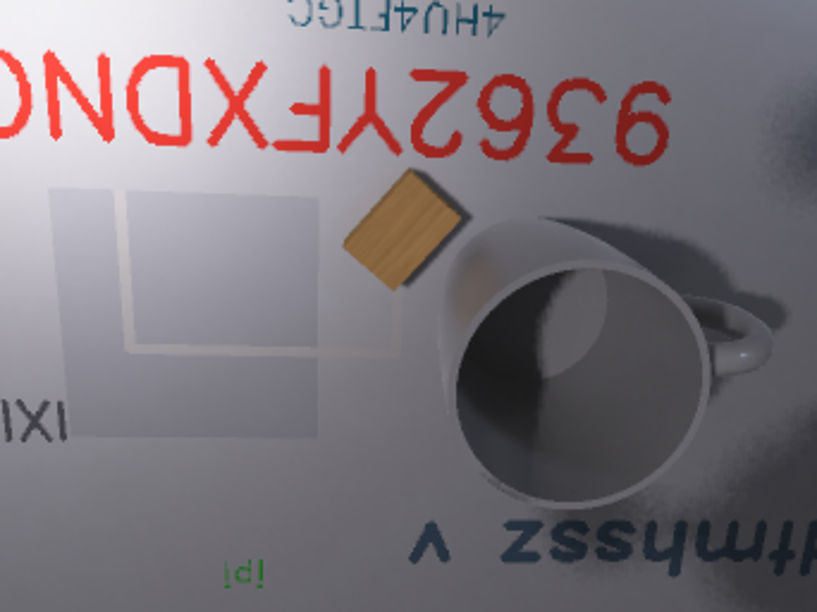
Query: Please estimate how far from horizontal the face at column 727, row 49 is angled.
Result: roughly 0°
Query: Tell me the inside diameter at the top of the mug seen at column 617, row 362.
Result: roughly 6.7 cm
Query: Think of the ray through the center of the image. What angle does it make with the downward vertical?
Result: roughly 16°
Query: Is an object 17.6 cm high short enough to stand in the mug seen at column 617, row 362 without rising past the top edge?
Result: no
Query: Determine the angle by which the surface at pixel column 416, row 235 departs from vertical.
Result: roughly 90°
